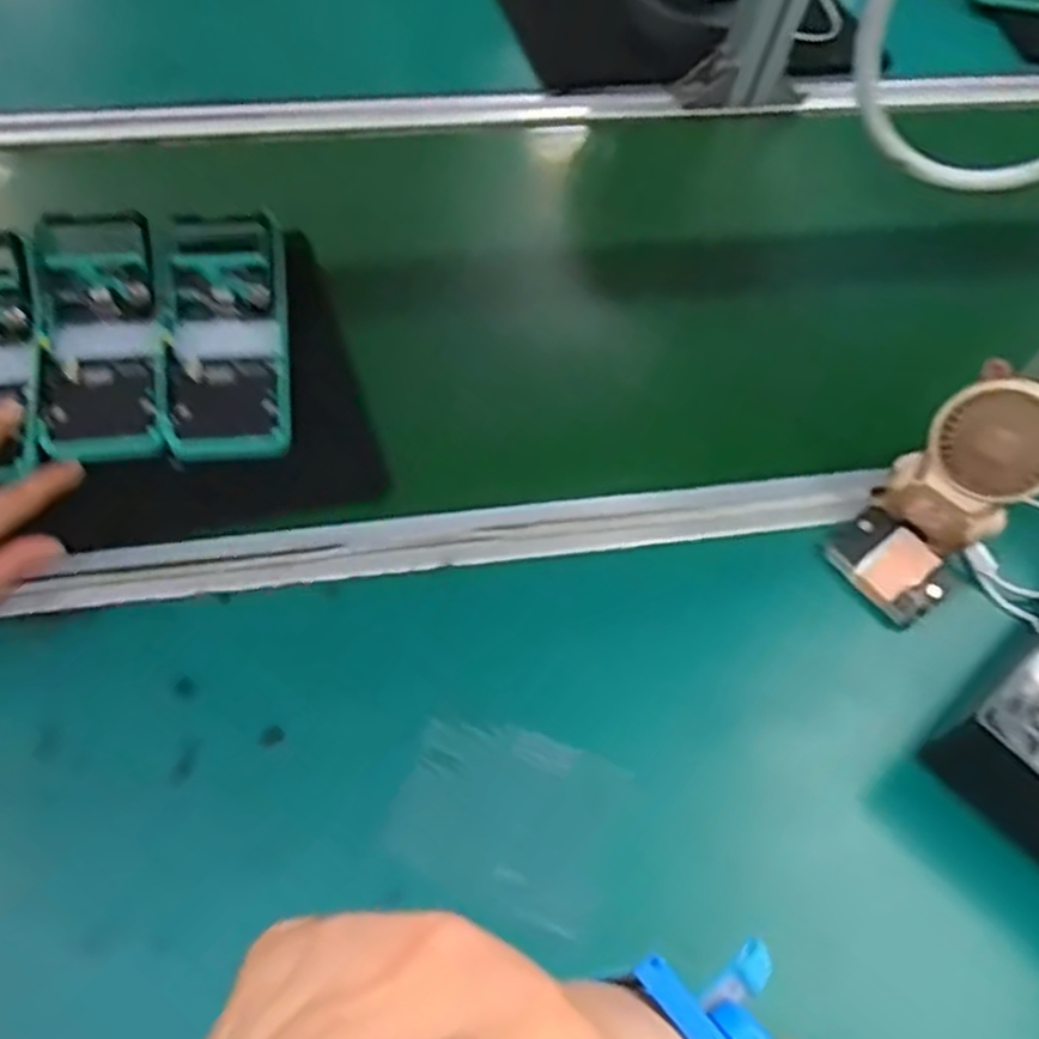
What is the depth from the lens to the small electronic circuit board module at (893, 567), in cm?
54.7
